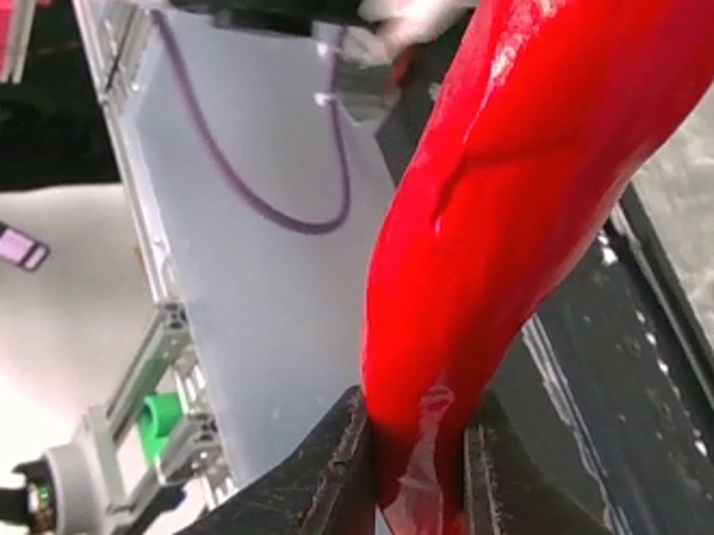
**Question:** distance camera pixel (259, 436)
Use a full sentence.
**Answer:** The range from the camera to pixel (259, 436) is 73cm.

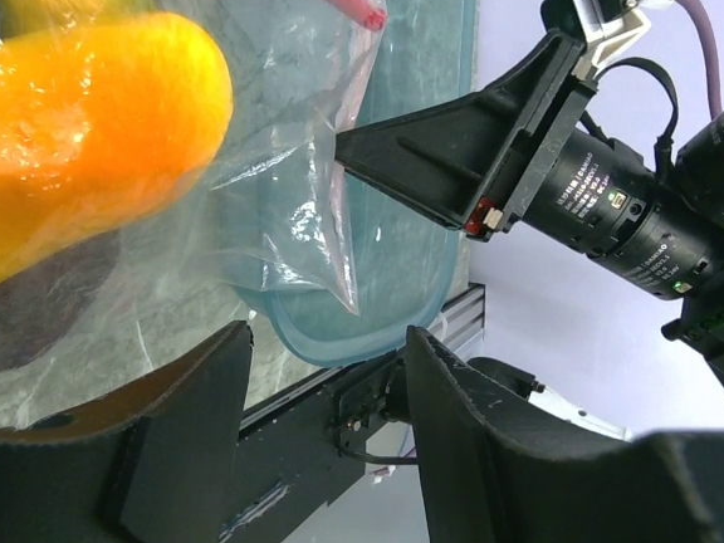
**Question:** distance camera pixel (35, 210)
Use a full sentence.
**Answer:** The range from the camera to pixel (35, 210) is 13cm.

